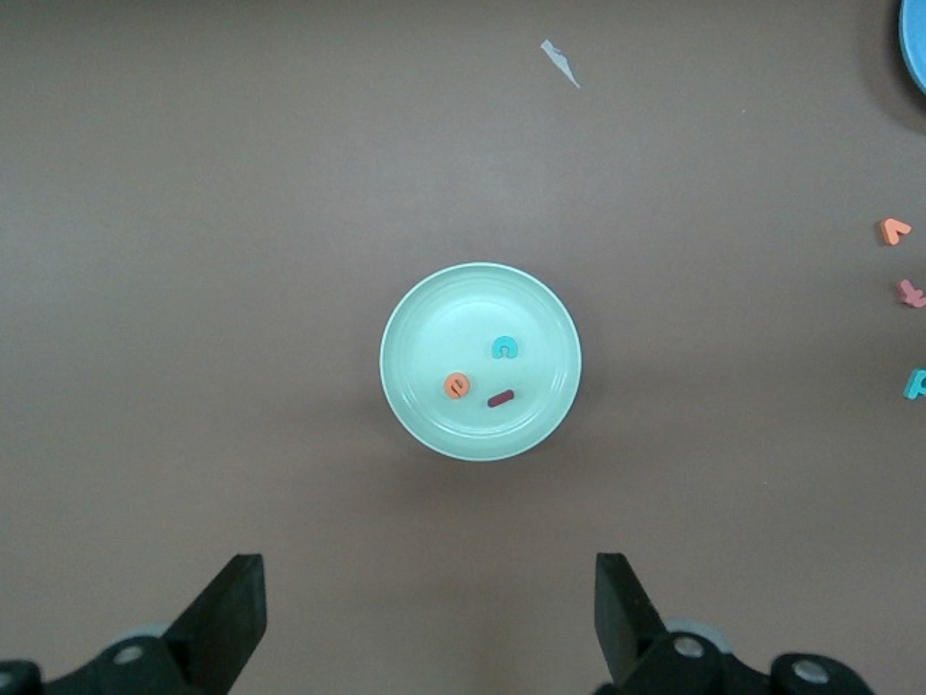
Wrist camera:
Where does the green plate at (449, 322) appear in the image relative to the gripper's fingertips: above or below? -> Above.
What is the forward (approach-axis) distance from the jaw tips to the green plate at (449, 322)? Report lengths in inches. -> ~16 in.
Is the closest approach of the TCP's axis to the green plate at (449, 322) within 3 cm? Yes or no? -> No.
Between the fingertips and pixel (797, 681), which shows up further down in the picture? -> Pixel (797, 681).
